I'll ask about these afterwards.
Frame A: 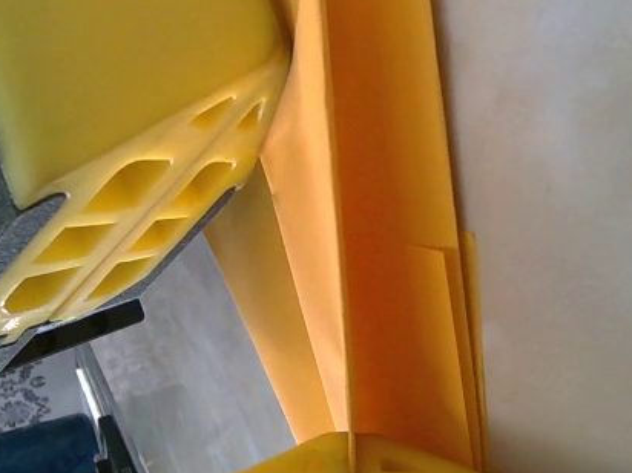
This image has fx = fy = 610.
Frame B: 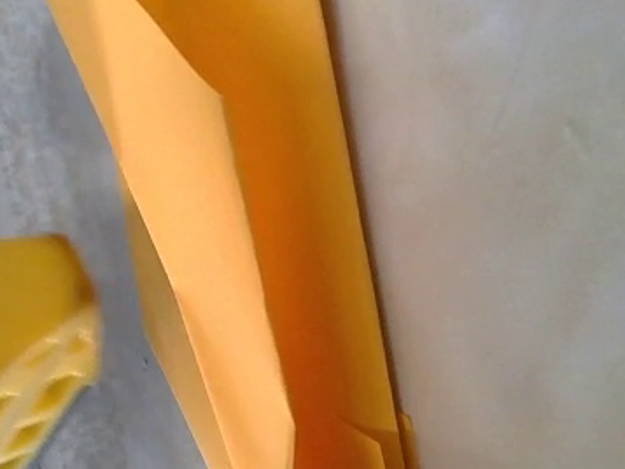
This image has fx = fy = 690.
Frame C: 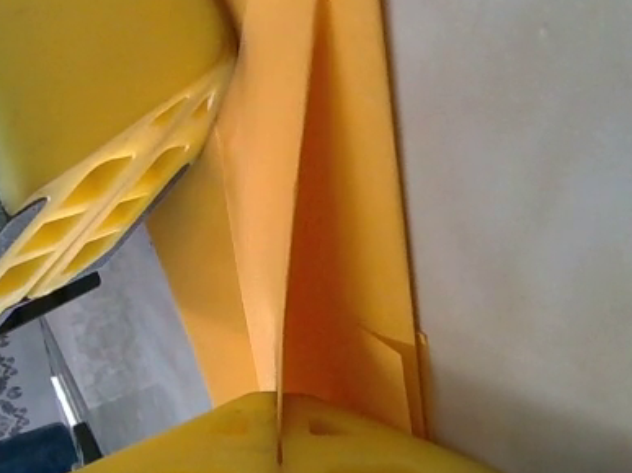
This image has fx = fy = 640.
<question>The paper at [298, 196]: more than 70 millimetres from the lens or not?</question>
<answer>yes</answer>
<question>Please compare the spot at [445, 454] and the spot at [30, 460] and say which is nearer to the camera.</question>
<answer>the spot at [445, 454]</answer>
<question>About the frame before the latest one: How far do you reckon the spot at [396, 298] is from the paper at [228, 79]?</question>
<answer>35 millimetres</answer>
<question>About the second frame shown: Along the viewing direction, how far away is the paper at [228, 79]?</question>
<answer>88 millimetres</answer>
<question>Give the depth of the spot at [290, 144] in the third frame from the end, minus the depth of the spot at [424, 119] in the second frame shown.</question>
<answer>25 millimetres</answer>
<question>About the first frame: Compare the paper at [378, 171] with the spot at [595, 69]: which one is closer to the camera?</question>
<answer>the spot at [595, 69]</answer>
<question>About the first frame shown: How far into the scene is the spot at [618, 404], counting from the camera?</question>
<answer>59 millimetres</answer>
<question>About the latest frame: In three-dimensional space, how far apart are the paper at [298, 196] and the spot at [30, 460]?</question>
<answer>560 millimetres</answer>
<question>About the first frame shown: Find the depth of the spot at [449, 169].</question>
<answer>73 millimetres</answer>
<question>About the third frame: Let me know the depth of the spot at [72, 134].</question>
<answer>79 millimetres</answer>
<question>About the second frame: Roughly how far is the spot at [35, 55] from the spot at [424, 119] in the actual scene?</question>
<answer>193 millimetres</answer>
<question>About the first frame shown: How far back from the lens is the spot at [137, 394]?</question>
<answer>335 millimetres</answer>
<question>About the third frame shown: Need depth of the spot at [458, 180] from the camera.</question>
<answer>66 millimetres</answer>
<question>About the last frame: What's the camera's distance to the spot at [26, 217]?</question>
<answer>80 millimetres</answer>
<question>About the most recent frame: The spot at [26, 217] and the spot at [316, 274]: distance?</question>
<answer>39 millimetres</answer>
